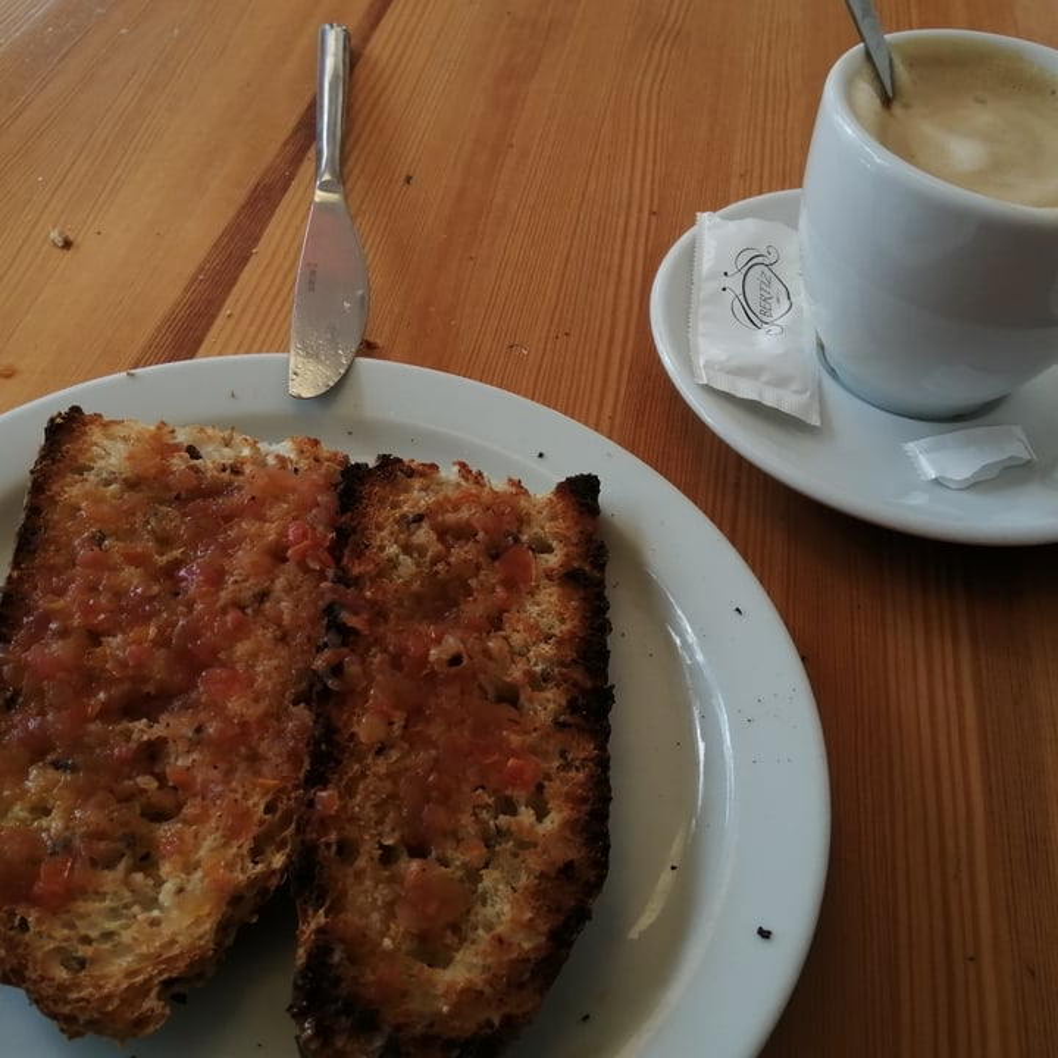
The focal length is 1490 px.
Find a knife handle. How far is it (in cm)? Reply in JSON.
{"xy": [331, 105], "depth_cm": 66.1}
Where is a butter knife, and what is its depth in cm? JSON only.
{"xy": [329, 244], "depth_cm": 60.9}
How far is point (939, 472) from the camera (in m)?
0.529
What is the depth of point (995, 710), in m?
0.502
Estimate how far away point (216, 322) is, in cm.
58.8
